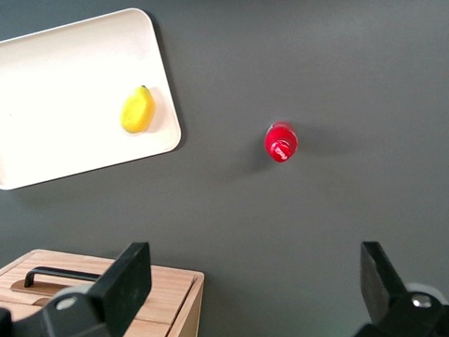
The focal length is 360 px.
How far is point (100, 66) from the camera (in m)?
0.66
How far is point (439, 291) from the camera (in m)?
0.70
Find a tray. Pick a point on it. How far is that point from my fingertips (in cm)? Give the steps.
Where the fingertips would meet: pixel (251, 248), depth: about 15.5 cm
Tray: pixel (52, 88), depth: about 65.9 cm
Forward = object depth - fingertip depth = 65.9 - 15.5 = 50.4 cm
Right of the fingertips: about -40.3 cm
Down from the fingertips: about -12.2 cm
Total distance = sqrt(forward^2 + right^2 + down^2) = sqrt(50.4^2 + (-40.3)^2 + (-12.2)^2) = 65.7 cm
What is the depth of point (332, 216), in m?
0.69
